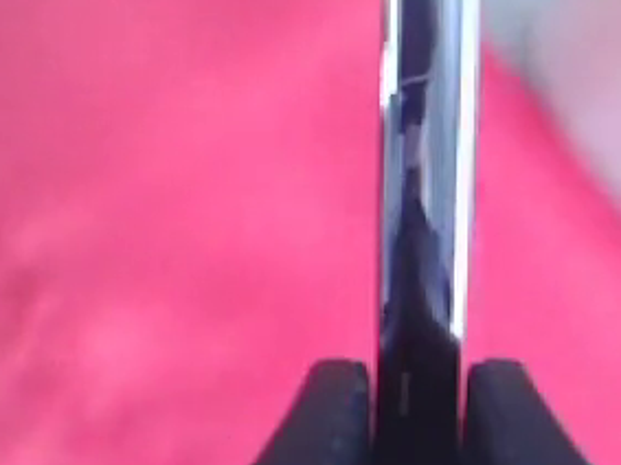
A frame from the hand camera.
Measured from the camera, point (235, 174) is 29 centimeters away.
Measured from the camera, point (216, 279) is 29 centimeters away.
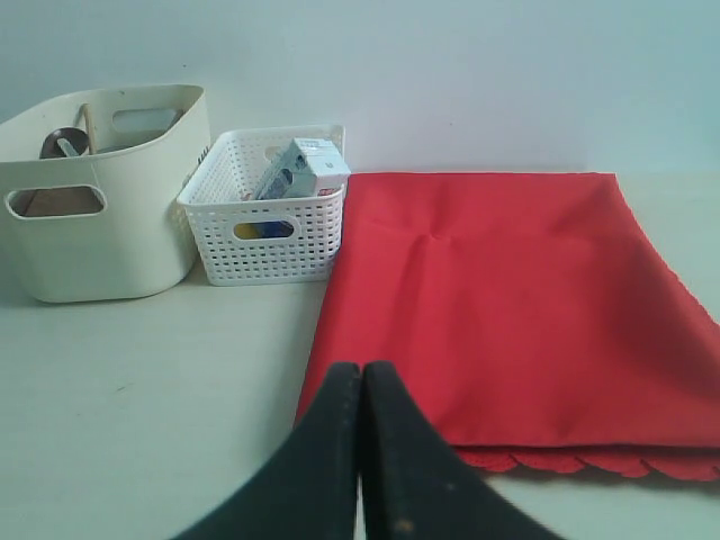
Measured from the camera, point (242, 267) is 51 centimeters away.
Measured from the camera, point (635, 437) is 33 centimeters away.
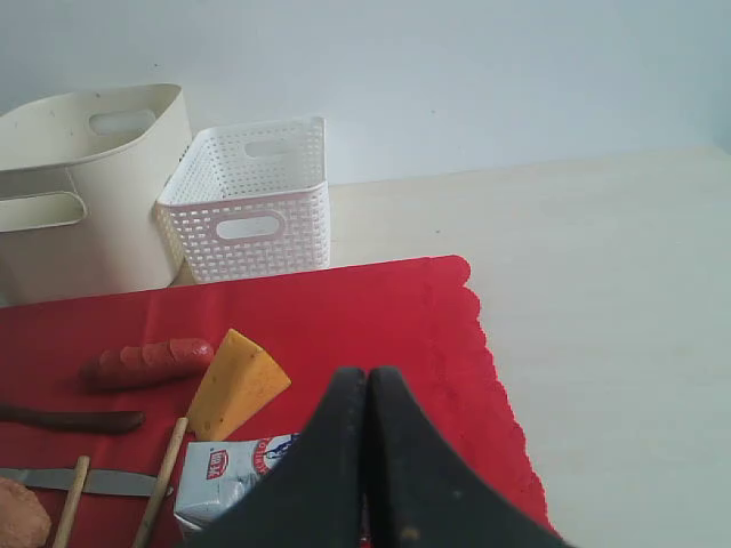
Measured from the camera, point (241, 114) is 65 centimeters away.
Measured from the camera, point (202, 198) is 60 centimeters away.
